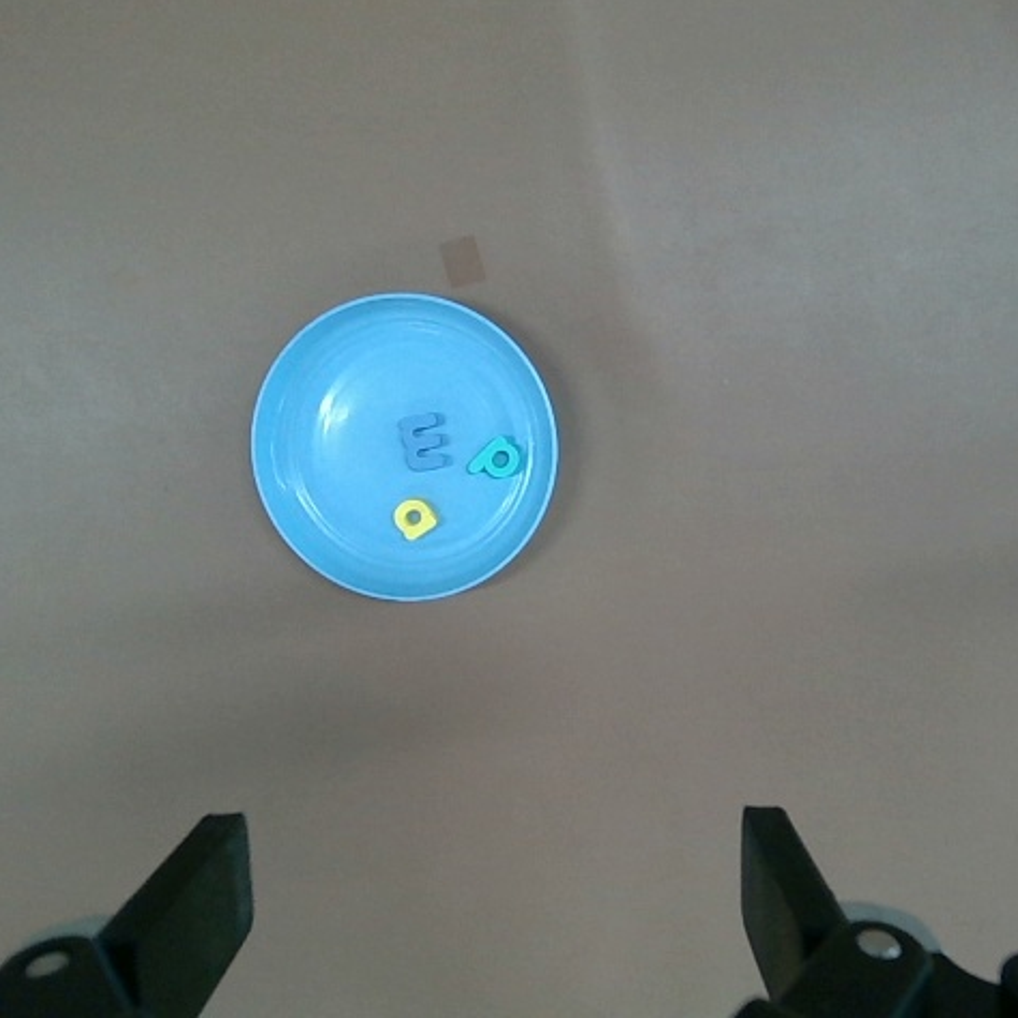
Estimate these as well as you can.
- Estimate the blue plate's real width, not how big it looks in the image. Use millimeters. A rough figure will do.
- about 197 mm
